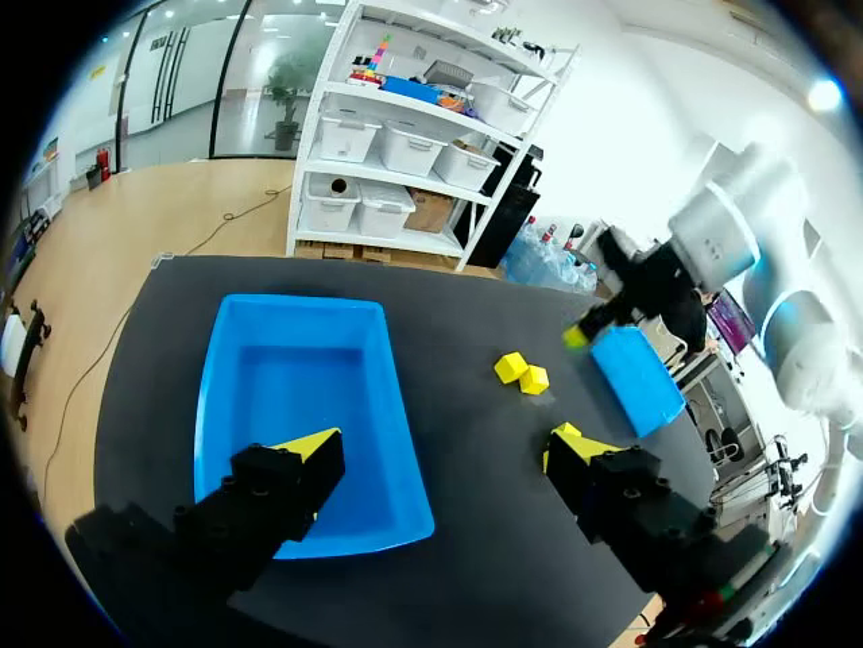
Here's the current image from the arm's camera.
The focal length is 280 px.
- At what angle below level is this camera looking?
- 42 deg
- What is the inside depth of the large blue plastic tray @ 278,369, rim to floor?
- 7 centimetres
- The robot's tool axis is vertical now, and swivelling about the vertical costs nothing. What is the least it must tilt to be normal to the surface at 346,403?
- 0 deg
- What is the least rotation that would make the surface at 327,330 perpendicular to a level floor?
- 2 deg
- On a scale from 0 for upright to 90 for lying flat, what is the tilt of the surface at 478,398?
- 90 deg
